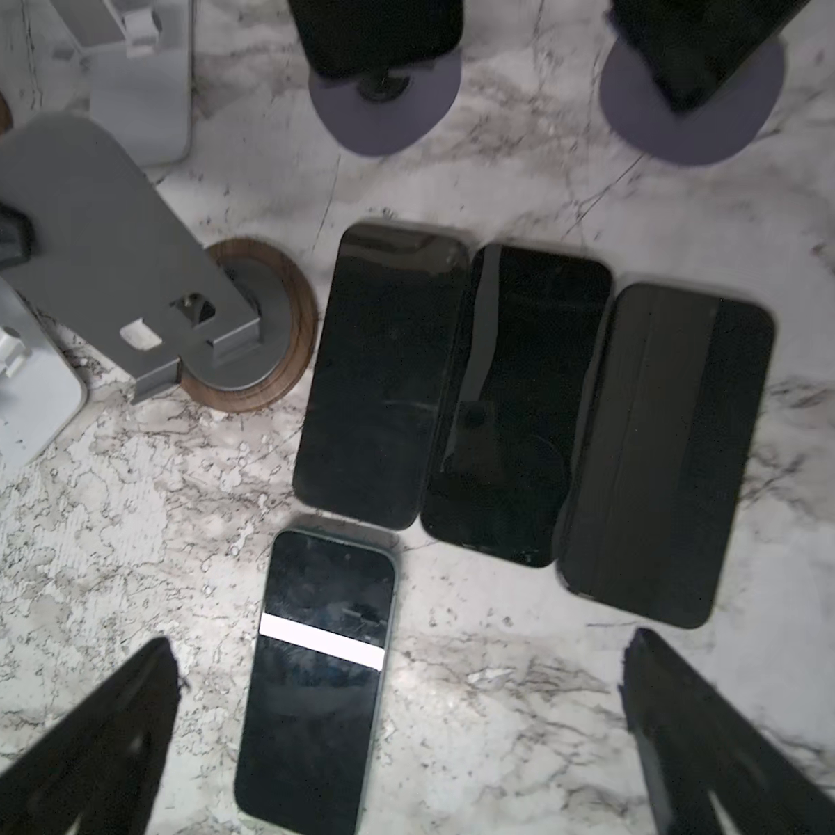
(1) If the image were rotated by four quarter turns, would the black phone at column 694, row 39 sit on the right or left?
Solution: Right
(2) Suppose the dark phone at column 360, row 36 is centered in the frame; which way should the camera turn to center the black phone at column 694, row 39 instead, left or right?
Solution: Right
